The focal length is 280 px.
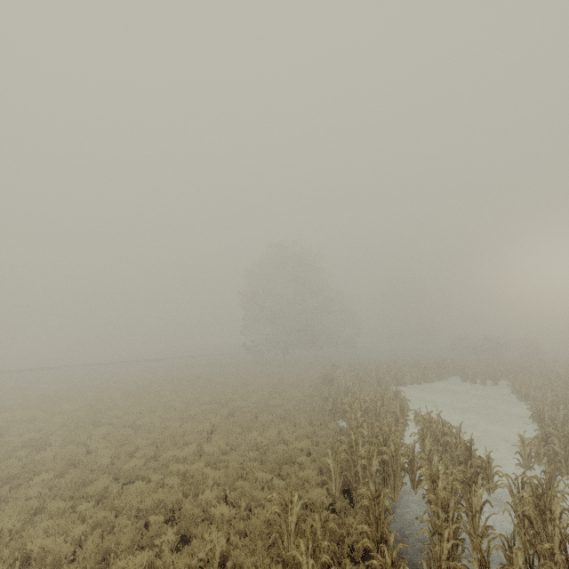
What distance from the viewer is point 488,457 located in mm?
9039

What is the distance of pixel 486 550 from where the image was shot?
4.27 m

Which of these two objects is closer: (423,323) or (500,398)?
(500,398)

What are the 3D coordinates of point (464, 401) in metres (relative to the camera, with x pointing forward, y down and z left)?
(22.20, 9.12, -14.05)

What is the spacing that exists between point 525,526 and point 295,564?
18.0 feet

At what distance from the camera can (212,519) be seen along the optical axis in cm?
750

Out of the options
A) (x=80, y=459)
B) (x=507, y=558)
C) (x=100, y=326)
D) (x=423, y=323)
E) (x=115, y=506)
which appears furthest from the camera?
(x=100, y=326)

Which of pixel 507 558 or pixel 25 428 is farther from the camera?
pixel 25 428

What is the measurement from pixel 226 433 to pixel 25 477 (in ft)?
22.8

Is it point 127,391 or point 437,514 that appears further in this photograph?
point 127,391

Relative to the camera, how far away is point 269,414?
1630cm

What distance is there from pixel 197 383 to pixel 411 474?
19.9 meters

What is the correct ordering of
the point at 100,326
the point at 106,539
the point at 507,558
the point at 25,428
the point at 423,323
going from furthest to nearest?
the point at 100,326 → the point at 423,323 → the point at 25,428 → the point at 106,539 → the point at 507,558

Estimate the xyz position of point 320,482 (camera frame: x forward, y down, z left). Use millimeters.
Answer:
(9156, 6366, -1159)

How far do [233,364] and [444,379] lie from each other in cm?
2441

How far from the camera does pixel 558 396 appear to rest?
57.8 ft

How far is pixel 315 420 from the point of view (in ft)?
49.2

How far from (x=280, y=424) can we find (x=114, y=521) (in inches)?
329

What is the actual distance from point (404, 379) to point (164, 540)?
75.7 feet

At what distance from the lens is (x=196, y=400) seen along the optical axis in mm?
19438
